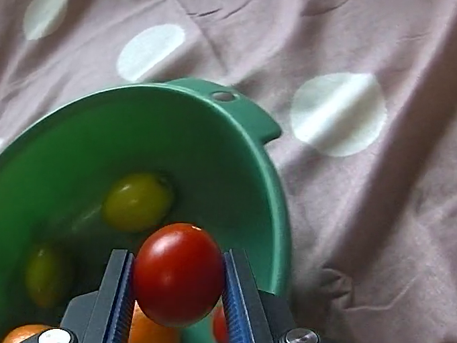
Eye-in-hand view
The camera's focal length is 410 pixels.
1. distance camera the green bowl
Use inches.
Roughly 8.5 inches from the viewpoint.
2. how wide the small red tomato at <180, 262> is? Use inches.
Close to 1.0 inches.
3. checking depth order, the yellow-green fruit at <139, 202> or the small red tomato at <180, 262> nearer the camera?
The small red tomato sits closer.
